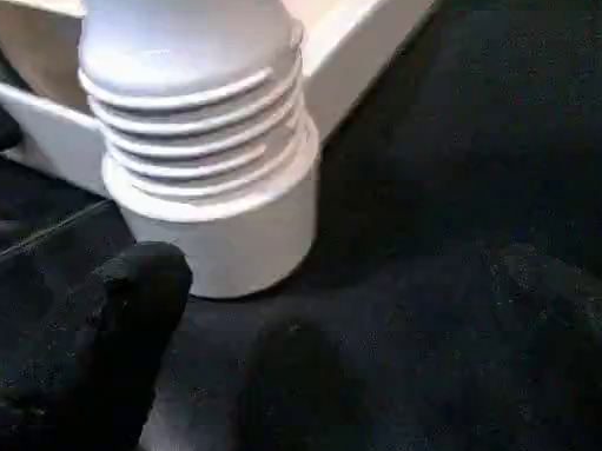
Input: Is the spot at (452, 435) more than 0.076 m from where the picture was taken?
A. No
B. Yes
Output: B
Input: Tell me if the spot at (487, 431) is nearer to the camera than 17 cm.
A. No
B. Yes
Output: B
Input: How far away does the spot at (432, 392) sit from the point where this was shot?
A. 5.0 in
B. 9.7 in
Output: A
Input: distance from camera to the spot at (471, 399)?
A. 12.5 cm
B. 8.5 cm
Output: A
